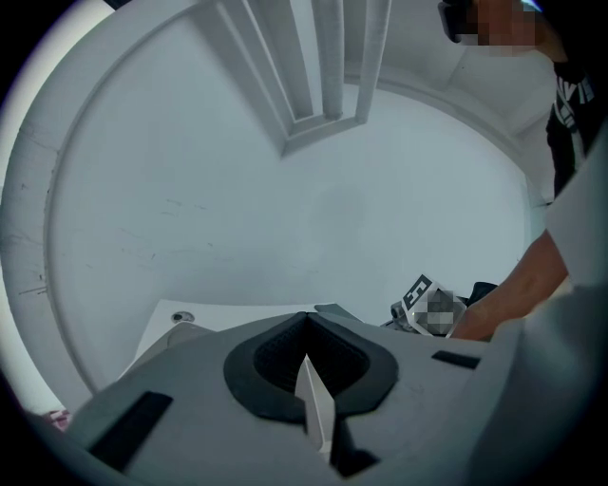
What is the depth separation between point x=233, y=140 and point x=242, y=189, the farther of the two, in inches? Roughly is fine. Tell me briefly.
The depth gap between point x=233, y=140 and the farther point x=242, y=189 is 6 inches.
Can you estimate how far point x=336, y=307 is from point x=431, y=212, in inches? Roughly is fine. Tell me briefly.
The estimated distance from point x=336, y=307 to point x=431, y=212 is 33 inches.
is point x=292, y=138 nearer to camera compared to point x=431, y=212
no
Camera-to-point x=189, y=256 range, in inches? Roughly is fine. Tell me briefly.
The range from the camera to point x=189, y=256 is 17 inches.
